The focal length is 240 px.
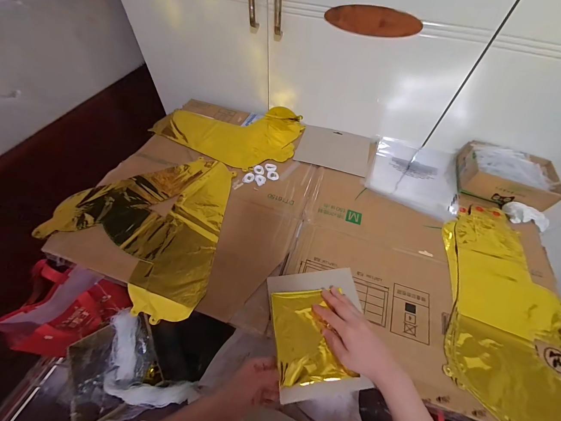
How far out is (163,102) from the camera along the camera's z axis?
38.44 inches

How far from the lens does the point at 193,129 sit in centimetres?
72.6

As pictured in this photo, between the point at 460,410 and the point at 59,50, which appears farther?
the point at 59,50

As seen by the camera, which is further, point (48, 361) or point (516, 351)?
point (48, 361)

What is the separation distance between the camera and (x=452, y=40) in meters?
0.52

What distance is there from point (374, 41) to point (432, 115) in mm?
237

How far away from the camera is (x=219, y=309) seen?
0.43 meters

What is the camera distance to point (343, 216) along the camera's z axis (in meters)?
0.56

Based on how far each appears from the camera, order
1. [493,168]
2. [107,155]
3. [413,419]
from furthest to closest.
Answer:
[107,155] → [493,168] → [413,419]

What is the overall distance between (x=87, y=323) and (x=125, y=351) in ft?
0.72

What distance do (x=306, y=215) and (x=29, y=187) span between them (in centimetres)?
86.0

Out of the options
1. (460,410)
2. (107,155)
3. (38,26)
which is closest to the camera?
(460,410)

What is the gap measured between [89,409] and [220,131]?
0.97 metres

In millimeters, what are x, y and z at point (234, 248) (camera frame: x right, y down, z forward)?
(-94, 77, 503)

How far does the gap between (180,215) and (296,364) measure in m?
0.37

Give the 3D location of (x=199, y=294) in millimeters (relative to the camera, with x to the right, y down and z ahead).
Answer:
(-149, 154, 451)

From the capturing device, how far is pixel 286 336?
0.41m

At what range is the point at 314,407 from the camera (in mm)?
468

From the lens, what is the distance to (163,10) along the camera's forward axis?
74.4cm

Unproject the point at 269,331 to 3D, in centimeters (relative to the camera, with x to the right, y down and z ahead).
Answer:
(-1.9, 21.4, 43.1)

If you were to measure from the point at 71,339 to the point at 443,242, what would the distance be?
3.933 feet

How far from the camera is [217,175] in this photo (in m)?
0.61

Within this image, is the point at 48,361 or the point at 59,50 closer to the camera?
the point at 59,50
